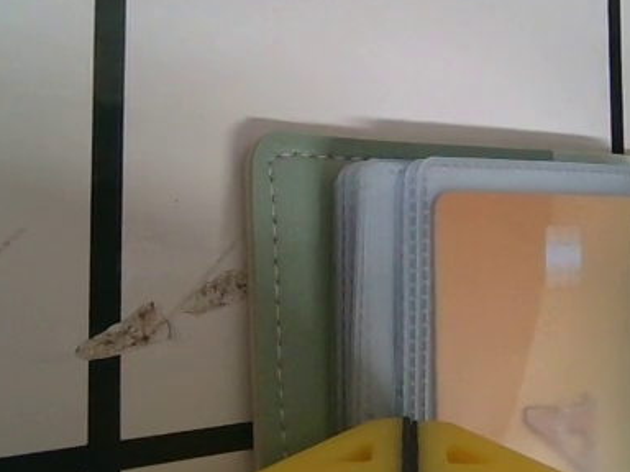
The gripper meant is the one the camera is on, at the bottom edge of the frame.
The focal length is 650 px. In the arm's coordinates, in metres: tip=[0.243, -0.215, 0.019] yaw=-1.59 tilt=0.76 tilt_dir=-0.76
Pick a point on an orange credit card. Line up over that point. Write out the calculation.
Orange credit card: pixel (535, 315)
Spot straight below the gripper: (369, 436)
Error right in the picture ≈ 0.026 m
Error up in the picture ≈ 0.018 m
Picture right, in the arm's axes = (cos(yaw), sin(yaw)) = (cos(-1.59), sin(-1.59)) = (-0.019, -1.000)
Picture up, in the arm's axes = (-sin(yaw), cos(yaw)) = (1.000, -0.019)
Move = error right × picture right + error up × picture up = 0.026 × (-0.019, -1.000) + 0.018 × (1.000, -0.019) = (0.018, -0.026) m
New position = tip + move = (0.243, -0.215) + (0.018, -0.026) = (0.261, -0.241) m
Distance to move = √(0.018² + (-0.026)²) = 0.032 m
Lined up before the move (within 0.02 m)? 0.032 ≥ 0.02, so no
